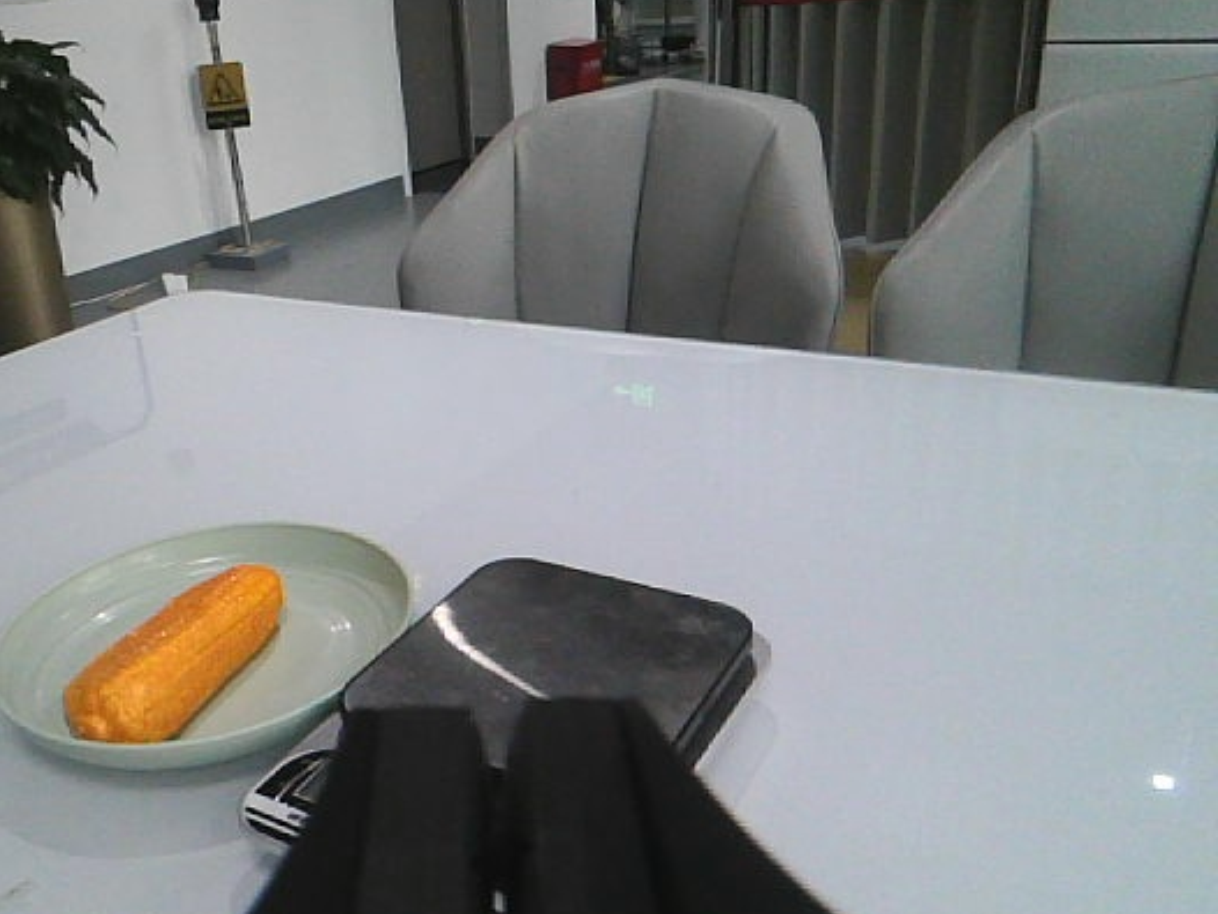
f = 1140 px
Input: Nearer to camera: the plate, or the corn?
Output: The corn.
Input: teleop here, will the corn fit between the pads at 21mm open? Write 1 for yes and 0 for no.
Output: 0
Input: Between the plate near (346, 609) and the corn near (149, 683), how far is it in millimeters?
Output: Approximately 124mm.
